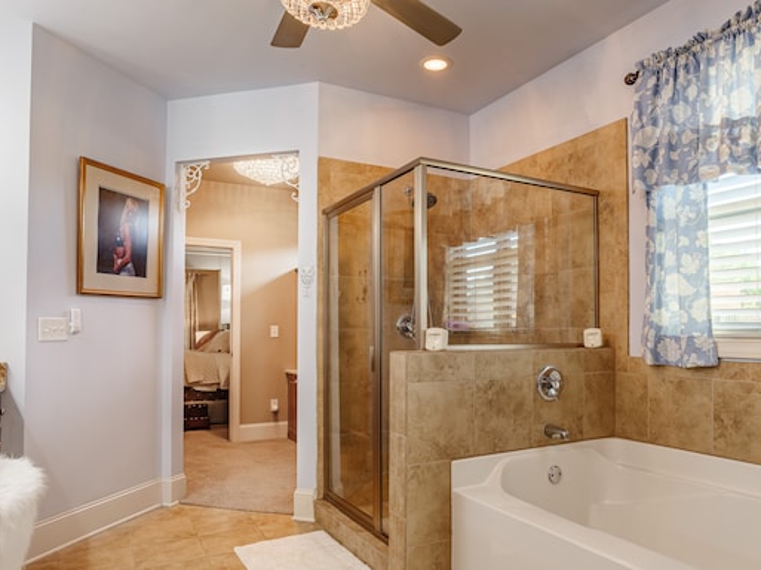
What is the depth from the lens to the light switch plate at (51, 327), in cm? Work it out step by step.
Edge pixels: (38, 329), (69, 329)
True size across the line of sight ≈ 15.9 cm
Apparent size = 69 − 38 = 31 px
Focal length ≈ 540 px
Depth = focal length × true size ÷ apparent size = 540 × 15.9 ÷ 31 = 277.0 cm
